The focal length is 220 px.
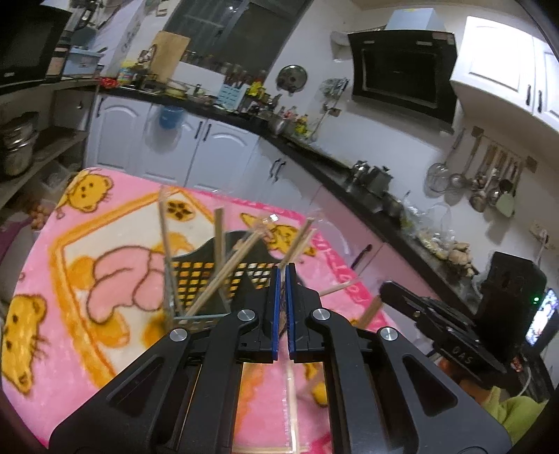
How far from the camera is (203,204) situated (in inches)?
22.52

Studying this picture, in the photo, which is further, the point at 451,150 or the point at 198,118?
the point at 198,118

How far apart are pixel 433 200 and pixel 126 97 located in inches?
76.20

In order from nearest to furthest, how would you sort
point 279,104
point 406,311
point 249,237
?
point 406,311, point 249,237, point 279,104

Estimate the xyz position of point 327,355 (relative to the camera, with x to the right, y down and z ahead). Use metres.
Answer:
(0.017, 0.047, 0.065)

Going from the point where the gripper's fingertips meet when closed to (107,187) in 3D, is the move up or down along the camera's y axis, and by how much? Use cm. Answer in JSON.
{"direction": "up", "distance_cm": 12.5}

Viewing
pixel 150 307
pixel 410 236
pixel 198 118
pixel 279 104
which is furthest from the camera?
pixel 279 104

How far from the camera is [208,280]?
9.99 inches

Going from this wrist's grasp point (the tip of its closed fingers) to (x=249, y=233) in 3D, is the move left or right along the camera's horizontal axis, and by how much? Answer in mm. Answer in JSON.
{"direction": "left", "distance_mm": 34}

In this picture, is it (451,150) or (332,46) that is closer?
(451,150)

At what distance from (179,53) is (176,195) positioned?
1.634 metres

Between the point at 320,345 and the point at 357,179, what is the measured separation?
4.112ft

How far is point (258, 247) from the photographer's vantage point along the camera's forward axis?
27.0cm

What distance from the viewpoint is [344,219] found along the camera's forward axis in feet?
2.520

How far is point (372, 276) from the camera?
62.9cm

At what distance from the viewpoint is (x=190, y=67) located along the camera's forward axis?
4.589 ft

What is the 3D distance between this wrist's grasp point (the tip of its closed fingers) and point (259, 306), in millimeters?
43

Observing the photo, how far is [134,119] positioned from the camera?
105.3 cm

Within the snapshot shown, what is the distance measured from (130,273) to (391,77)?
1590mm

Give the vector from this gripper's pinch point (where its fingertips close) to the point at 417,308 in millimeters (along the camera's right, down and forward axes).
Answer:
(111, 35, 6)

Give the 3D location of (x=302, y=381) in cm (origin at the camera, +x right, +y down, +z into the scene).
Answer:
(3.5, 24.3, 26.3)

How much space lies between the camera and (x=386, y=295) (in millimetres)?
159

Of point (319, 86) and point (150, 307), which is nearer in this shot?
point (150, 307)

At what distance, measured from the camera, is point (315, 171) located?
93.0 centimetres

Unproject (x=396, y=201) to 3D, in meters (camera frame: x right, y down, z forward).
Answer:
(0.428, -0.077, 0.706)

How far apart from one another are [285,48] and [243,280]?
2200 millimetres

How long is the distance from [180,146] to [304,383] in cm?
148.4
